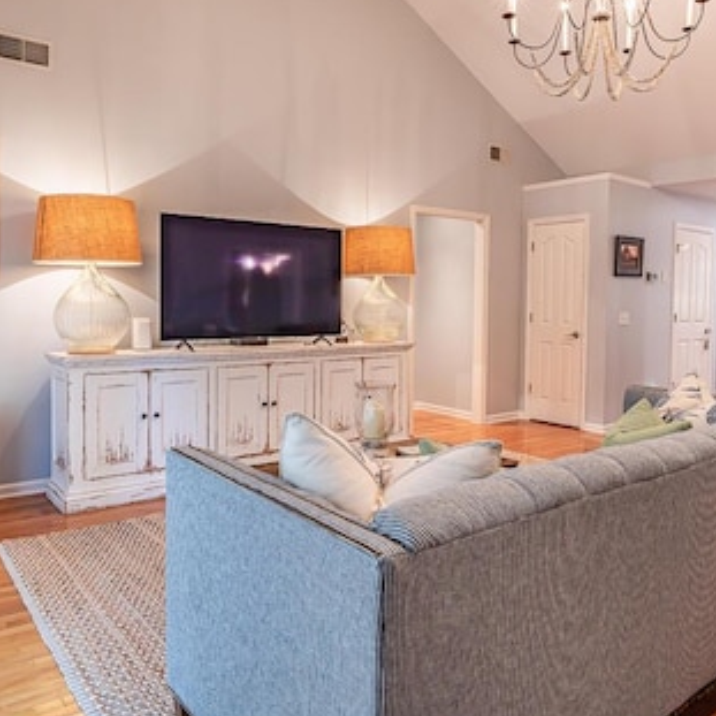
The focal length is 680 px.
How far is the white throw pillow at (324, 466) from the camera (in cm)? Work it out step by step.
Edge pixels: (280, 441), (382, 494)
Actual size ≈ 27.0 cm
Size in the image = √((382 − 280)² + (494 − 441)²) = 115 px
Distance from the camera = focal length × actual size ÷ size in the image = 680 × 27.0 ÷ 115 = 159.7 cm
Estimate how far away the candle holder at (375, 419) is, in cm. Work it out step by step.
Edge pixels: (375, 381), (375, 450)
Actual size ≈ 30.4 cm
Size in the image = 450 − 381 = 69 px
Distance from the camera = focal length × actual size ÷ size in the image = 680 × 30.4 ÷ 69 = 299.6 cm
